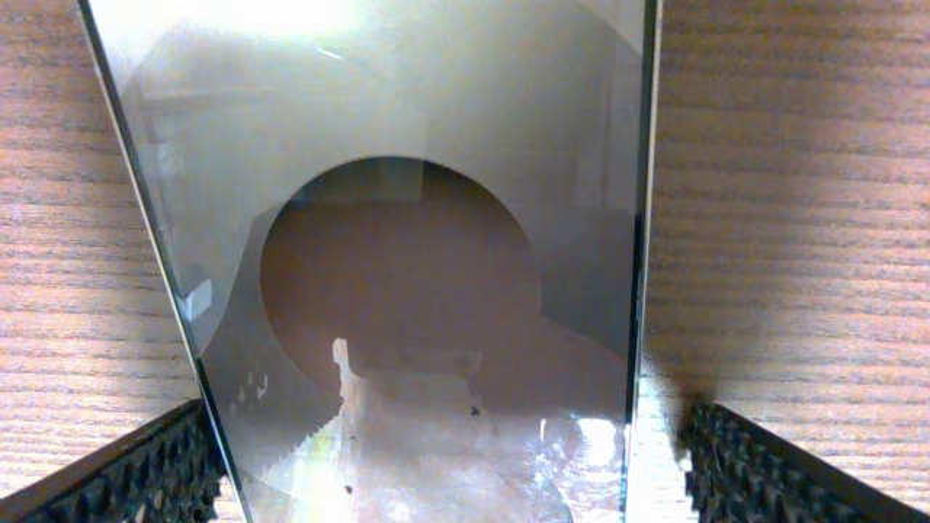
- fingertip aim correction toward the phone at (438, 218): left 0.4 cm, up 4.5 cm
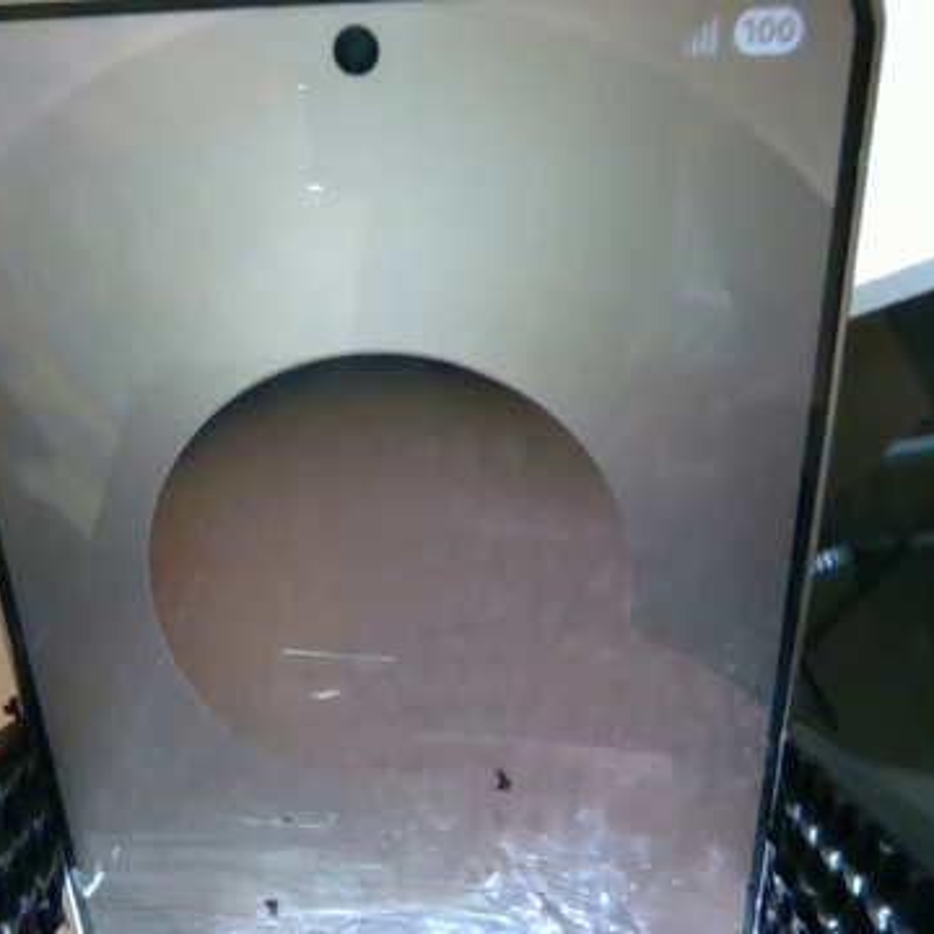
- fingertip aim correction toward the phone at (411, 520): left 0.1 cm, up 3.4 cm
